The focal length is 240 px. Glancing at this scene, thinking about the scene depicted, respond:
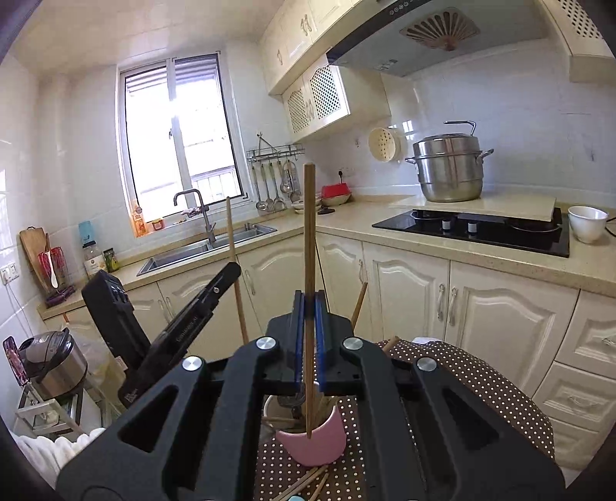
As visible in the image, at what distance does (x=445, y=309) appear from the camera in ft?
2.075

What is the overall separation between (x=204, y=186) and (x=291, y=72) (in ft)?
3.315

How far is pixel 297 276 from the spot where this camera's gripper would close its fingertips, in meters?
1.153

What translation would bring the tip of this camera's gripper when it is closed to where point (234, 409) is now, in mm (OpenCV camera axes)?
(-21, 9, -81)

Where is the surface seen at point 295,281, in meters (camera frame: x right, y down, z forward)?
(-0.072, 0.230, 1.266)

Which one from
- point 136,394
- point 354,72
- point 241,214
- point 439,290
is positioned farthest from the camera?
point 241,214

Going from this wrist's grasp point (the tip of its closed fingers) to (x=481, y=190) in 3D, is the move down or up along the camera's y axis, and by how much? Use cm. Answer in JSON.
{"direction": "up", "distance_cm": 21.4}

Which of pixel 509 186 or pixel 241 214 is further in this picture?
pixel 241 214

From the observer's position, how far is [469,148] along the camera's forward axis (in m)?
0.638

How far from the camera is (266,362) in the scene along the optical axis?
73 mm

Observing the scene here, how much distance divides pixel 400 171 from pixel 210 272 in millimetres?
1191

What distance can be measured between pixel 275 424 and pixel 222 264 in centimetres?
97.0

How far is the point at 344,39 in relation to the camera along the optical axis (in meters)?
0.684

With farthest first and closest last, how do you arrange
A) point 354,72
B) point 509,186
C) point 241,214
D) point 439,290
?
1. point 241,214
2. point 354,72
3. point 509,186
4. point 439,290

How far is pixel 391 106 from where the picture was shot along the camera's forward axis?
1186 millimetres

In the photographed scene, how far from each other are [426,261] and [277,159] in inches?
53.84

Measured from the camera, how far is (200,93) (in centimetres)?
145.9

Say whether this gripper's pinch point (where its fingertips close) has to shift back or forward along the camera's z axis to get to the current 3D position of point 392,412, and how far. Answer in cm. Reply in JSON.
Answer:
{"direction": "back", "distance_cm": 8.2}

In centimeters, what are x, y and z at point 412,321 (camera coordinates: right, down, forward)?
(38.2, 30.5, 78.0)

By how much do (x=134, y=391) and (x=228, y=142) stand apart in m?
1.808

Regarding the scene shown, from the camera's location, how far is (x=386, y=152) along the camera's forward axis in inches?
51.94

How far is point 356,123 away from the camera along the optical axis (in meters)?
1.335

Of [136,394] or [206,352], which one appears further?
[206,352]

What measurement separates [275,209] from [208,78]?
1.238 m

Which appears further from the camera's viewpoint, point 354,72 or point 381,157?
point 381,157

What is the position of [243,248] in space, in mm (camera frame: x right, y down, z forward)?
(-317, 48, 1117)

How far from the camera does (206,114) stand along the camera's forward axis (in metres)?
1.517
